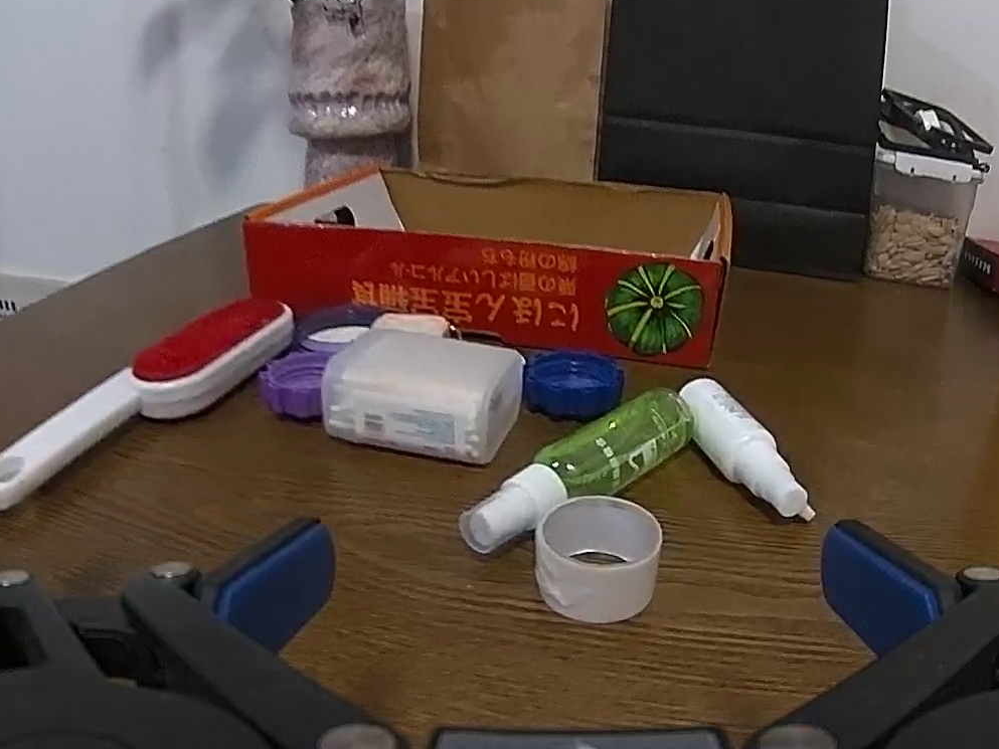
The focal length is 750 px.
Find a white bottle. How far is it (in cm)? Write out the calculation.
Position in the image: (731, 437)
Endpoints: (724, 476), (768, 432)
Size in the image = √((768 - 724)² + (476 - 432)²) = 62 px
Physical size ≈ 2.8 cm
Distance from the camera = focal length × physical size / size in the image = 750 × 2.8 / 62 = 33.9 cm
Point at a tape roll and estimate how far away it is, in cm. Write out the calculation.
Position in the image: (580, 533)
Endpoints: (535, 557), (658, 561)
Size in the image = √((658 - 535)² + (561 - 557)²) = 123 px
Physical size ≈ 4.2 cm
Distance from the camera = focal length × physical size / size in the image = 750 × 4.2 / 123 = 25.6 cm
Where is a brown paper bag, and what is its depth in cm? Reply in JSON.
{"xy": [508, 92], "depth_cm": 72.1}
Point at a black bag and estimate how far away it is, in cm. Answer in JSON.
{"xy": [742, 74], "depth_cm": 63.4}
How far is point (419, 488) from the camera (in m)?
0.325
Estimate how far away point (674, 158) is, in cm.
67.2
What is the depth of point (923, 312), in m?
0.599
